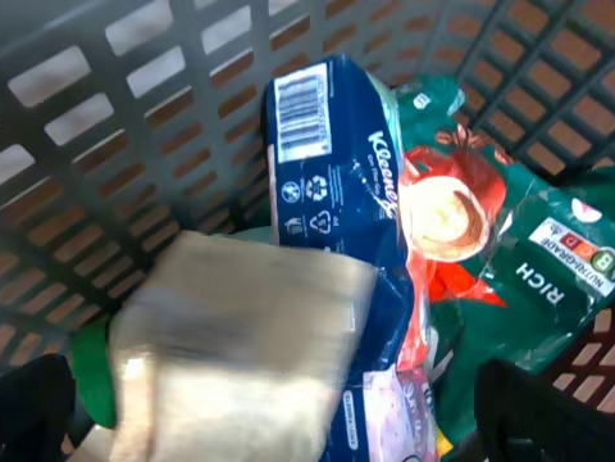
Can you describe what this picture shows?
A dark plastic basket with slotted sides holds several packaged items, including a Kleenex pack, a shiny green packet and a blurry beige object, with dark gripper tips at the edges.
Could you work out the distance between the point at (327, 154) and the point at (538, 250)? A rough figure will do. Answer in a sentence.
That's roughly 12 centimeters.
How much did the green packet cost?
The photo can't tell.
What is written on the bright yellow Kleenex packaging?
The Kleenex packaging is dark blue rather than yellow, and besides the brand name it has a barcode and recycling symbols.
